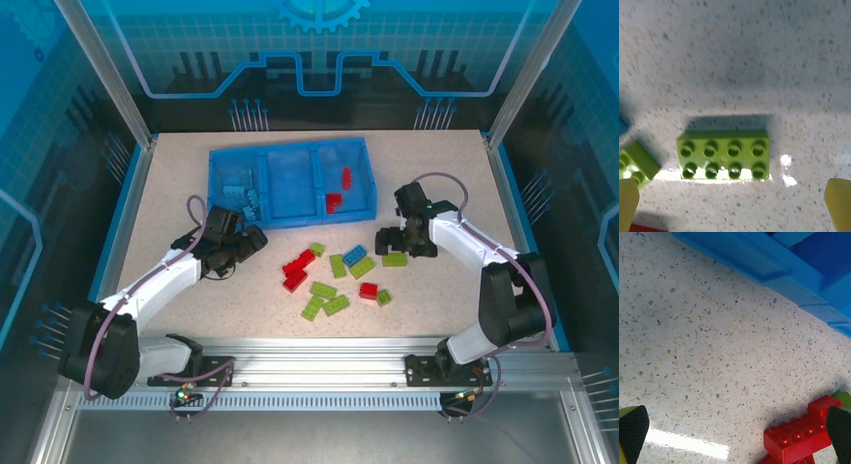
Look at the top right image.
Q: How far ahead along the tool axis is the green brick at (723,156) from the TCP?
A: 37mm forward.
